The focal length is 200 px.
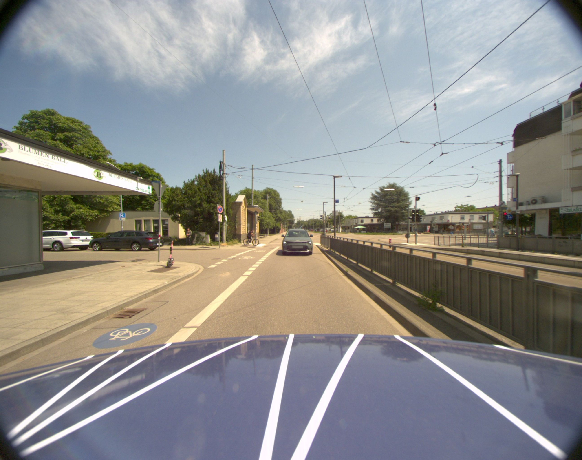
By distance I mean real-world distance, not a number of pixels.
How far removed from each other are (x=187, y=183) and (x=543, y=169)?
32875mm

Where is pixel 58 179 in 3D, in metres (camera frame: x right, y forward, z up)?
(-7.06, 6.18, 1.59)

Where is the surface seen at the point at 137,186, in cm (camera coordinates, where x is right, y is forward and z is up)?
(-635, 842, 190)

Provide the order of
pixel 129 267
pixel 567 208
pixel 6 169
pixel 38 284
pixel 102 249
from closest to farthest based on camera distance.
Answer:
pixel 6 169 < pixel 38 284 < pixel 129 267 < pixel 102 249 < pixel 567 208

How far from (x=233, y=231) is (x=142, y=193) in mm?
13283

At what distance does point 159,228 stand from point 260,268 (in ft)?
68.0

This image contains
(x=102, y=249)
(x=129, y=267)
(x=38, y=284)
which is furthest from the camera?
(x=102, y=249)

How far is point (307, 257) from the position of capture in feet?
36.1

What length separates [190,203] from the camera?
1802cm

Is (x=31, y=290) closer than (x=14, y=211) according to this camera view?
Yes

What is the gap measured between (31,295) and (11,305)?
836 mm

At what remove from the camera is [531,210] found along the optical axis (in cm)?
2021

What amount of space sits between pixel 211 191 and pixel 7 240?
13513mm

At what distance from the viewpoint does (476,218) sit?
6583cm

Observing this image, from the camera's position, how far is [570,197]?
1590cm

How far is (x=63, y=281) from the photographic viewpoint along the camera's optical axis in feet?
20.4

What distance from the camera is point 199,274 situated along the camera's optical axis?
26.1 ft

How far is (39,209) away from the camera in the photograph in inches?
271

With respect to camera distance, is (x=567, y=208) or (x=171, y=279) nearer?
(x=171, y=279)

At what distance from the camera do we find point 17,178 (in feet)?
19.6

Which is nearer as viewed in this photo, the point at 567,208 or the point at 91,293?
the point at 91,293

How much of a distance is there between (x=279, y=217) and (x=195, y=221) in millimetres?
42659

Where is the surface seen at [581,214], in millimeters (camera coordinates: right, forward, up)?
(23355, 16500, 1413)
